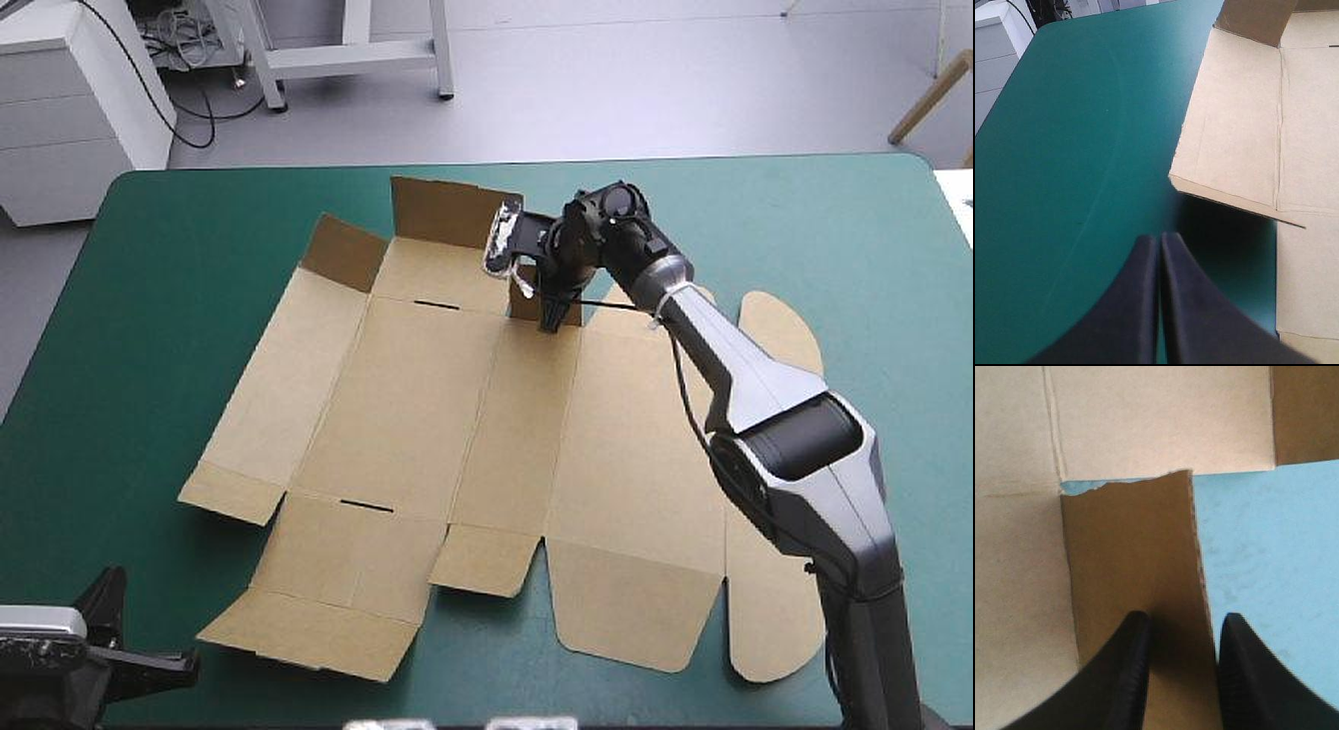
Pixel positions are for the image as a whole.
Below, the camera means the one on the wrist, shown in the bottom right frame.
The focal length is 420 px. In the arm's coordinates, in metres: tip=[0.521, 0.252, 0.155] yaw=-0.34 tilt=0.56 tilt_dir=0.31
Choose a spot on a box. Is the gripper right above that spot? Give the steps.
Box: at (988, 560)
Where the gripper would land: (1184, 642)
Offset right in the image ~ -0.050 m
Offset up in the image ~ 0.019 m
Image right, in the arm's axes = (cos(yaw), sin(yaw)) = (cos(-0.34), sin(-0.34)) = (0.943, -0.333)
Image up, in the arm's axes = (-sin(yaw), cos(yaw)) = (0.333, 0.943)
Move = offset right * image right + offset up * image up = -0.050 * (0.943, -0.333) + 0.019 * (0.333, 0.943) = (-0.041, 0.035) m
Target = tip + move = (0.521, 0.252) + (-0.041, 0.035) = (0.480, 0.287) m
Distance to move = sqrt((-0.041)**2 + 0.035**2) = 0.054 m
Lined up (within 0.02 m)? 0.054 >= 0.02, so no
